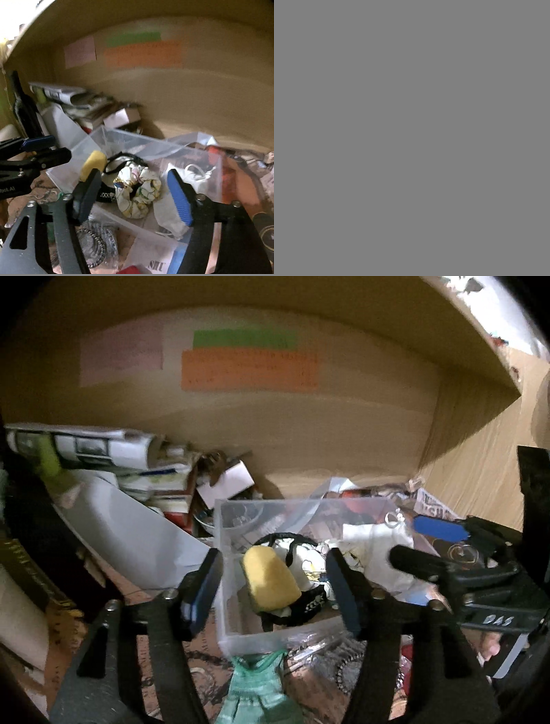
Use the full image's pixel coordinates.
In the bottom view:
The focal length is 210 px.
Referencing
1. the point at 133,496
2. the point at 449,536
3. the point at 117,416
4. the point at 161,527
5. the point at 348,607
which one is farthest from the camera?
the point at 117,416

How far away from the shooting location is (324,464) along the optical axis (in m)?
0.384

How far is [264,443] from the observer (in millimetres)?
332

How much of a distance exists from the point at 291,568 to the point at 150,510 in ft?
0.554

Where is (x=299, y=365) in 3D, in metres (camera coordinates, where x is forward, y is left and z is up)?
(0.270, -0.036, 0.200)

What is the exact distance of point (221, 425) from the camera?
0.973 ft

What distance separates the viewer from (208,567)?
9.6cm

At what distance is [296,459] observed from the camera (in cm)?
36.4

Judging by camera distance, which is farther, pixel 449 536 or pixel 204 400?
pixel 204 400

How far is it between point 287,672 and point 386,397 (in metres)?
0.449

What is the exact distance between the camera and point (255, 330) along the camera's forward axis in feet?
0.737

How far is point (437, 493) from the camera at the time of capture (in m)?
0.395

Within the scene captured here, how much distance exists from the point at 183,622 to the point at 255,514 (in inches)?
8.30

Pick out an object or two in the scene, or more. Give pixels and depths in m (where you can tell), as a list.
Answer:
- clear plastic box [228, 579]
- white card [138, 531]: 0.189 m
- green mesh bag [258, 690]
- white cloth [378, 541]: 0.241 m
- yellow sponge [270, 579]: 0.180 m
- black strap [309, 605]: 0.191 m

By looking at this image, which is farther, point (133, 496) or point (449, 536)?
point (133, 496)

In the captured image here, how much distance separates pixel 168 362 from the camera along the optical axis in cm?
22.0

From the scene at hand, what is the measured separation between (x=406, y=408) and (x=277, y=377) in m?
0.281

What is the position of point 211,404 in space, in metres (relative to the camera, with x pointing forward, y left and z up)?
(0.275, 0.091, 0.138)
